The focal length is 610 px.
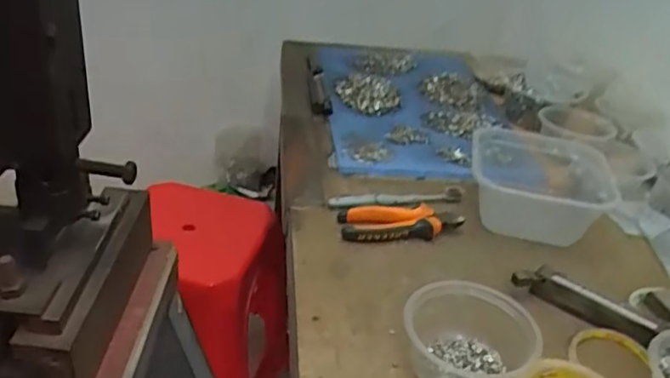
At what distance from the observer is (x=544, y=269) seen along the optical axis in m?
0.642

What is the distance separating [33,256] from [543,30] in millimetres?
1232

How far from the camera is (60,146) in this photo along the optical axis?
1.619ft

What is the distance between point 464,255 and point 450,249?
0.059ft

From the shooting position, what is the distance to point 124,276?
0.596 meters

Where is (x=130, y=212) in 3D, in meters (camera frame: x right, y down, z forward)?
(-0.208, 0.024, 0.621)

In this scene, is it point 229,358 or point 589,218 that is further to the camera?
point 229,358

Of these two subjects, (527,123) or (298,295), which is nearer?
(298,295)

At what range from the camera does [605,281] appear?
662 mm

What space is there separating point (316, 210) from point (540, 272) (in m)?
0.265

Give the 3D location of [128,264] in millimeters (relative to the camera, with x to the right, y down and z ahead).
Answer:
(-205, 75, 604)

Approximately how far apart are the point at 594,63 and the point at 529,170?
353 millimetres

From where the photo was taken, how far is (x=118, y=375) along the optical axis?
0.560 metres

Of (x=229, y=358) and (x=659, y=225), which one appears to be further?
(x=229, y=358)

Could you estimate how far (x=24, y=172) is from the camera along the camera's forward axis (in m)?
0.480

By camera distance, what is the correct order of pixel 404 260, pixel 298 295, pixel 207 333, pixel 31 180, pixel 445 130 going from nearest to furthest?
1. pixel 31 180
2. pixel 298 295
3. pixel 404 260
4. pixel 445 130
5. pixel 207 333

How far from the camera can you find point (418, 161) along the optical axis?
33.87 inches

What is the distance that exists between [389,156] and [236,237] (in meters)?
0.396

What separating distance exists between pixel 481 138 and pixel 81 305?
517 mm

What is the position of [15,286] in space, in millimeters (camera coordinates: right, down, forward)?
(-251, 77, 480)

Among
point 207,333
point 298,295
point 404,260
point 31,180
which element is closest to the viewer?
point 31,180

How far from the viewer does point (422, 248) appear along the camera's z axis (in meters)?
0.699

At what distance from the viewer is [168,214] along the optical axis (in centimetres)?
106.0
